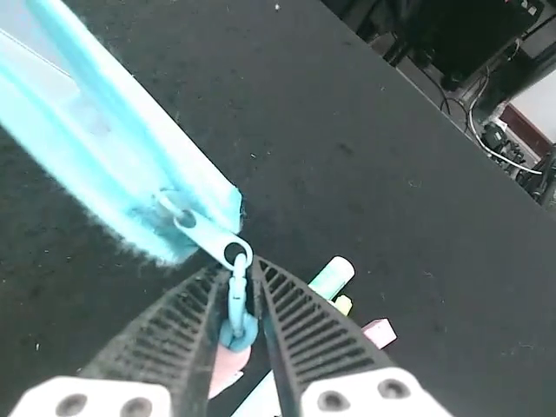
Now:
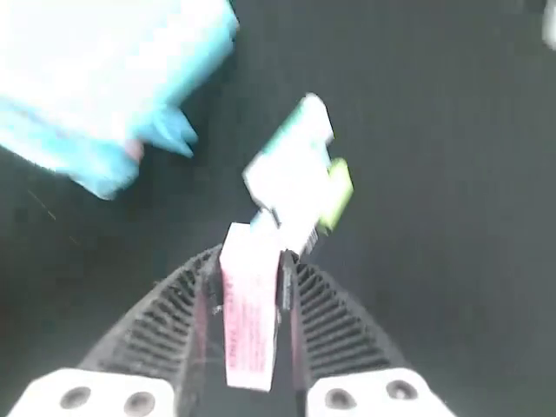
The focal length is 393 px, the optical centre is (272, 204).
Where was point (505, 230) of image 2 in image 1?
[532, 386]
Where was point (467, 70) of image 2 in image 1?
[484, 215]
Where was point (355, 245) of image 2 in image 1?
hidden
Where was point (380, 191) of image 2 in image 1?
[404, 330]
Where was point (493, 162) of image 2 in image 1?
[515, 309]
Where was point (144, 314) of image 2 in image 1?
on the gripper
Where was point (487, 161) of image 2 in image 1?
[510, 308]
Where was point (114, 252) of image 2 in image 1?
hidden
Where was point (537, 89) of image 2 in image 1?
[550, 240]
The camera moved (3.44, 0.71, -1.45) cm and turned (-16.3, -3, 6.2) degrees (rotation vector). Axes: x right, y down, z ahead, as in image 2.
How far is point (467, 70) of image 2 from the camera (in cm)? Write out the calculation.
In image 1: (484, 215)
Lens distortion: small
With the camera's turn undone = (484, 215) rotated by (16.3, 3, -6.2) degrees = (515, 73)
Shift in x = 515 - 467 = 48 px
Pixels from centre = 515 - 272 = 243 px
Depth = (focal length × move right - pixels from centre × move ahead) / shift = (393 × 3.44 - 243 × (-1.45)) / 48 = (1351.92 - (-352.35)) / 48 = 1704.27 / 48 = 35.5 cm
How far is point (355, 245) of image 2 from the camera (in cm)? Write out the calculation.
In image 1: hidden, so can't triangulate
Estimated depth ≈ 32.2 cm
